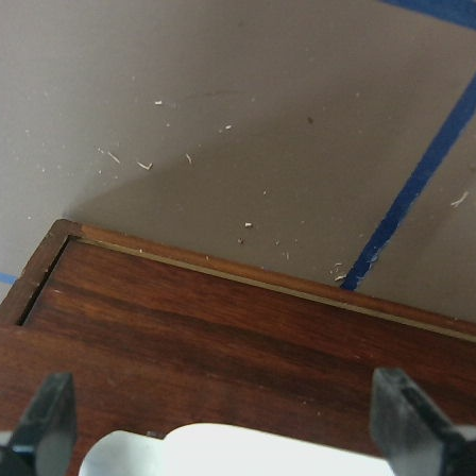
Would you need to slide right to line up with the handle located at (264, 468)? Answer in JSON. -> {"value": true}
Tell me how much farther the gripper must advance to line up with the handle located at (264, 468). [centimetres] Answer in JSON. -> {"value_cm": 1.6}
